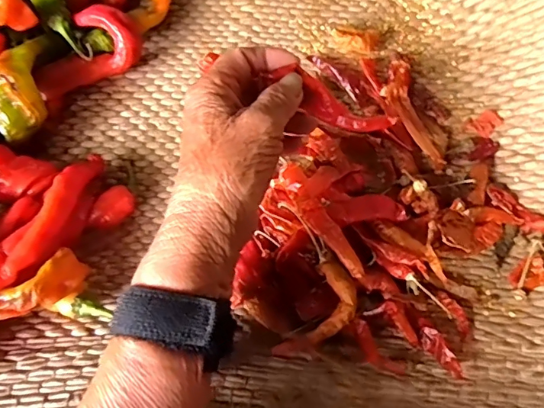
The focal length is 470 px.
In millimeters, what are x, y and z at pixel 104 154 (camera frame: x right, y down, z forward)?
(-138, -41, 406)

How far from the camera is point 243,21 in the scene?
0.451m

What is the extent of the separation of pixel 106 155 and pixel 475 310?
1.040 feet

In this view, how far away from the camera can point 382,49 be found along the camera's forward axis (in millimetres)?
436

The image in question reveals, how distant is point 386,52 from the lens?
0.434 meters

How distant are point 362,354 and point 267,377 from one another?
0.065 m

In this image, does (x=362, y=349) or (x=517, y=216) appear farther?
(x=517, y=216)

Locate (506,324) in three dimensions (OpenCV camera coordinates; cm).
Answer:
(16.7, 8.6, 32.3)

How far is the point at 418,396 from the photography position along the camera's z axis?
303 millimetres

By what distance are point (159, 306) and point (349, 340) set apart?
0.496ft

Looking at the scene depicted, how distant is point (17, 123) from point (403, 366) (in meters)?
0.334

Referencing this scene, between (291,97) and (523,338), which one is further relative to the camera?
(523,338)

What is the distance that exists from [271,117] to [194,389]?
142 millimetres

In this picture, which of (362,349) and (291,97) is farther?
(362,349)

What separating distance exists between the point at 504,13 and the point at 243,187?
0.323 metres

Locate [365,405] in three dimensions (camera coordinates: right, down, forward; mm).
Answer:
(61, 131, 303)

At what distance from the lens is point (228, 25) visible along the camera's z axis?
17.74 inches

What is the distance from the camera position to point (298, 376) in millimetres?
315

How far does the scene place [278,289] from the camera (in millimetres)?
341

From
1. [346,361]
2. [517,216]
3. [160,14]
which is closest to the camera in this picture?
[346,361]

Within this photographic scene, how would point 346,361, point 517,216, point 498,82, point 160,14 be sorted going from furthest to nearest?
point 160,14
point 498,82
point 517,216
point 346,361

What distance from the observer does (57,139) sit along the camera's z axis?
1.362 feet

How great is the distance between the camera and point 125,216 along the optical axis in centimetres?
37.2
